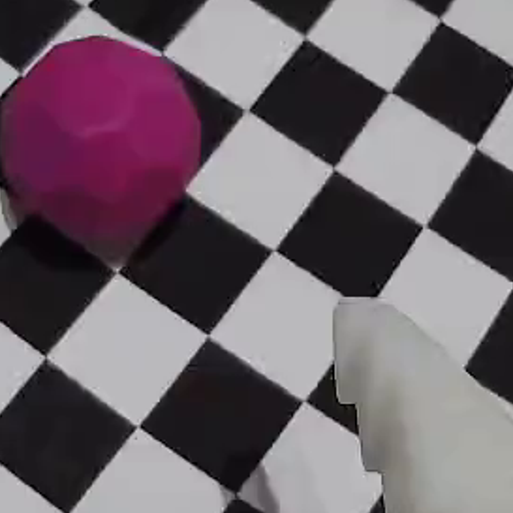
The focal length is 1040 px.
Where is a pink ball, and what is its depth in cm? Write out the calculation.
Location: (98, 143)
Edge pixels: (8, 90), (185, 189)
Size in the image = √((185 - 8)² + (189 - 90)²) = 203 px
True size ≈ 3.4 cm
Depth = focal length · true size / size in the image = 1040 · 3.4 / 203 = 17.4 cm
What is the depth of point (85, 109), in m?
0.160
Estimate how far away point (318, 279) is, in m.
0.183
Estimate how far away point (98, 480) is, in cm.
16.4
